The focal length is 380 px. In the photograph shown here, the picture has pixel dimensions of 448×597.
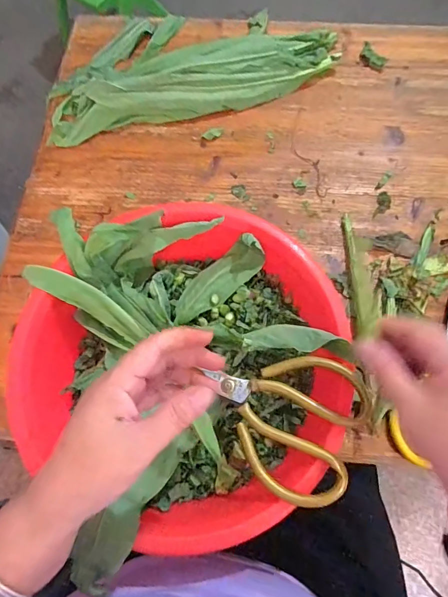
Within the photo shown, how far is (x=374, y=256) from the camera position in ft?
1.564

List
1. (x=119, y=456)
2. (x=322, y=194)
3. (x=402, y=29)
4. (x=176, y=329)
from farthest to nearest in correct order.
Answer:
(x=402, y=29) → (x=322, y=194) → (x=176, y=329) → (x=119, y=456)

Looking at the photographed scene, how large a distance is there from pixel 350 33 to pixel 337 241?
364 millimetres

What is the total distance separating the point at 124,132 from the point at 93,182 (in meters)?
0.088

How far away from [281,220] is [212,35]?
341mm

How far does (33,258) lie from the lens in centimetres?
49.2

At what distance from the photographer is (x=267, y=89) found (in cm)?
54.2

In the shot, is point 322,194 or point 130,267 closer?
point 130,267

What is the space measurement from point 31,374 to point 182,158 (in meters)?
0.337

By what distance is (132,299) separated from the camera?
381 mm

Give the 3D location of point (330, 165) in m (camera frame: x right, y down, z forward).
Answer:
(0.145, -0.180, 0.519)

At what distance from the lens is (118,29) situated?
0.614 m

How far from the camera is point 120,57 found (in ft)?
1.923

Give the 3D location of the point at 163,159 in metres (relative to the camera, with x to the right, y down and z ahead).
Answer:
(-0.083, -0.191, 0.524)

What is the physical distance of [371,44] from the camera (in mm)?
583

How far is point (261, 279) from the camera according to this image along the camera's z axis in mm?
405

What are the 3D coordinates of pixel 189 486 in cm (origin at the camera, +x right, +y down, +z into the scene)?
(-3.2, 17.6, 35.7)

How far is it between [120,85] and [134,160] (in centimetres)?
9.8

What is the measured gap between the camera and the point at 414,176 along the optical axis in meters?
0.512

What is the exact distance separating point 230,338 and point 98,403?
0.144m

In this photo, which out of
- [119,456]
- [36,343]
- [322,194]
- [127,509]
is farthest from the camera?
[322,194]

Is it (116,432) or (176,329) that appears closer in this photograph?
(116,432)
